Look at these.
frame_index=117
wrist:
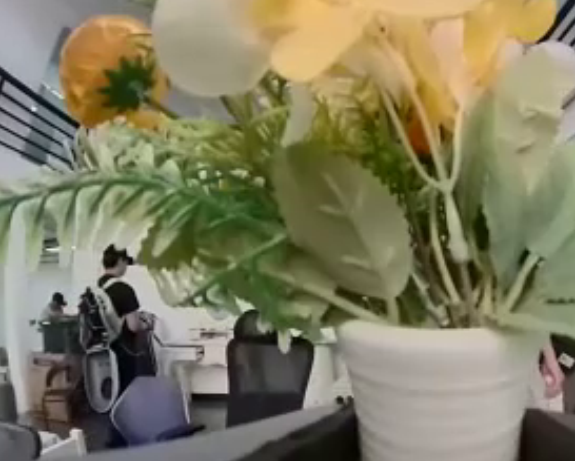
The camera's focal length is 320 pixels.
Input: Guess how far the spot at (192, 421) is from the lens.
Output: Relative to the camera, the spot at (192, 421) sits at a depth of 1.52 m.
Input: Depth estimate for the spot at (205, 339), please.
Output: Along the camera's viewing axis, the spot at (205, 339) is 3.60 m out.
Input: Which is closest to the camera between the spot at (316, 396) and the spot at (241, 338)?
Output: Between the spot at (241, 338) and the spot at (316, 396), the nearer to the camera turns out to be the spot at (241, 338).
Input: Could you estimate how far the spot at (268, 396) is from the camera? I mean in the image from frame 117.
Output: Looking through the camera, the spot at (268, 396) is about 1.50 m away.
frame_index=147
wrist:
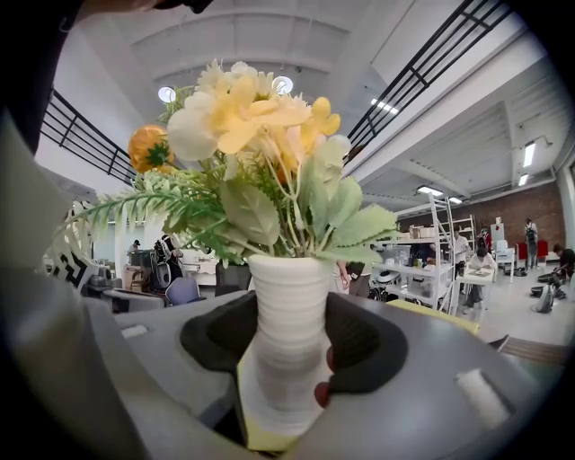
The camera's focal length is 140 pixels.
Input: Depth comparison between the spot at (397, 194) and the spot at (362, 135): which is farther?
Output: Of the spot at (397, 194) and the spot at (362, 135), the more distant from the viewpoint is the spot at (397, 194).
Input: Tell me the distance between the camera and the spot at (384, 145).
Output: The spot at (384, 145) has a depth from the camera of 1.71 m.
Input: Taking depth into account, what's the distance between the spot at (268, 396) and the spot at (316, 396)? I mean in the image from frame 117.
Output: The distance of the spot at (268, 396) from the spot at (316, 396) is about 1.90 m.
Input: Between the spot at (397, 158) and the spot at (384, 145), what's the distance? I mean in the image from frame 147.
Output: The distance of the spot at (397, 158) from the spot at (384, 145) is about 0.31 m.
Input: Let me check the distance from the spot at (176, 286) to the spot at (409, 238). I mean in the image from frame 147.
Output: A string stretched from the spot at (176, 286) to the spot at (409, 238) would measure 3.19 m.
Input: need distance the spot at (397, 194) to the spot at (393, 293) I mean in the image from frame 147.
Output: Straight-line distance, the spot at (397, 194) to the spot at (393, 293): 3.42 m.
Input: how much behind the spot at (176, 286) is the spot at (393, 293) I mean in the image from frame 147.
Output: Depth-wise, the spot at (393, 293) exceeds the spot at (176, 286) by 0.53 m.
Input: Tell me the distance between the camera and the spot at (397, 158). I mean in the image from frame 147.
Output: The range from the camera to the spot at (397, 158) is 1.61 m.
